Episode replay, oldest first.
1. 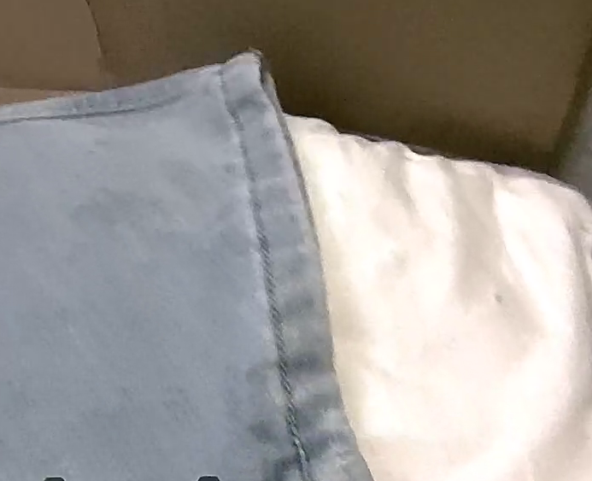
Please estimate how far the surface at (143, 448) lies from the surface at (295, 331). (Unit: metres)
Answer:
About 0.054 meters.
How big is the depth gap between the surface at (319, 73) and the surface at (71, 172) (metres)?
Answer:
About 0.048 meters.
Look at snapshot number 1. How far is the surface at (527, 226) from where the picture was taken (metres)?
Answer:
About 0.231 meters.
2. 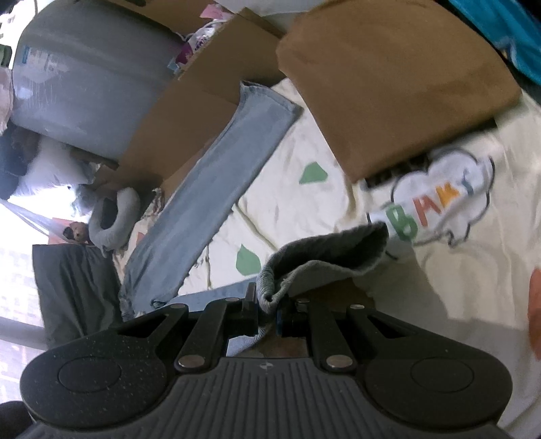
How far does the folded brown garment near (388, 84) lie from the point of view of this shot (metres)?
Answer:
About 0.228 meters.
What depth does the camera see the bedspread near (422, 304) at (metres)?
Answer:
About 0.227 meters.
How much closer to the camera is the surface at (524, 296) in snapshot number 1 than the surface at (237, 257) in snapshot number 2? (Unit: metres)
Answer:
0.275 meters.
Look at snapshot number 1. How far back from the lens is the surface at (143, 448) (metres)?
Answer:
About 0.152 meters.
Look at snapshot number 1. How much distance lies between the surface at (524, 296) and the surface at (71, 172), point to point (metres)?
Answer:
About 0.166 meters.
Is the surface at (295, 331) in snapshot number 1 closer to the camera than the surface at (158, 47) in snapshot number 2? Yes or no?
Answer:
Yes.
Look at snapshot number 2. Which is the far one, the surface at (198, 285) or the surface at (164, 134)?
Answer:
The surface at (164, 134).
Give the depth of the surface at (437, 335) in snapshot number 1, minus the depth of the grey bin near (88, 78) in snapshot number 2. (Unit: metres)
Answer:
-0.297 meters.
